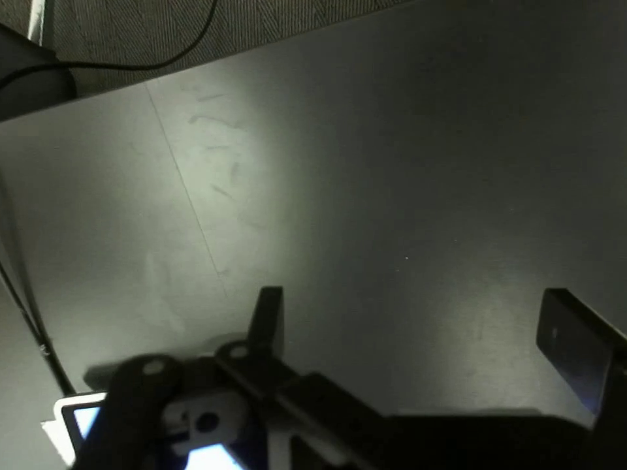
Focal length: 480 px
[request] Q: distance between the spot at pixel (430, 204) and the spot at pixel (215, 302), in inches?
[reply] 10 inches
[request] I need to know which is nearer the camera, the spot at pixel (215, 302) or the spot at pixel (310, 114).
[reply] the spot at pixel (310, 114)
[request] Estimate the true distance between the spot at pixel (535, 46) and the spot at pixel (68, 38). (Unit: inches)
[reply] 48 inches
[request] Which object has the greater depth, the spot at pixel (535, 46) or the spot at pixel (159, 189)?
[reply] the spot at pixel (159, 189)
